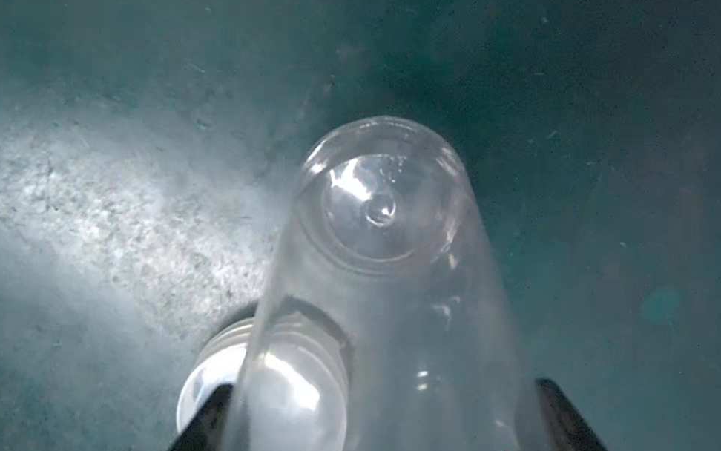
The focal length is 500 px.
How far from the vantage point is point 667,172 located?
0.158 meters

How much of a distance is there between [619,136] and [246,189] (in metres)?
0.120

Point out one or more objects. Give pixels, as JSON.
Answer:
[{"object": "empty clear jar", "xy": [377, 268]}]

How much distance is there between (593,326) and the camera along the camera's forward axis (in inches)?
6.99

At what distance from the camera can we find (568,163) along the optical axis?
158mm

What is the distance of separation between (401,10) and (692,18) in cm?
8.9

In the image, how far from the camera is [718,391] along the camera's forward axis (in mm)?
186

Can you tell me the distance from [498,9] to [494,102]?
0.087 ft

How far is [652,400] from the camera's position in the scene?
187 millimetres

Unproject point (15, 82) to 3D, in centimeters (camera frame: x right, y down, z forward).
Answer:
(-10.6, -4.2, 15.2)

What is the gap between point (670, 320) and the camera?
176mm

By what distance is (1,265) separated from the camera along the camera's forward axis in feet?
0.570

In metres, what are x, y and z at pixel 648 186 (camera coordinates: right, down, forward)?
(0.094, -0.013, 0.160)

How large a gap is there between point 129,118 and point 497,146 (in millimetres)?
116

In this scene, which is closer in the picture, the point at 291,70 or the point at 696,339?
the point at 291,70

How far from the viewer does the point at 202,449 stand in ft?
0.289

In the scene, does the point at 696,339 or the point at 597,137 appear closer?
the point at 597,137
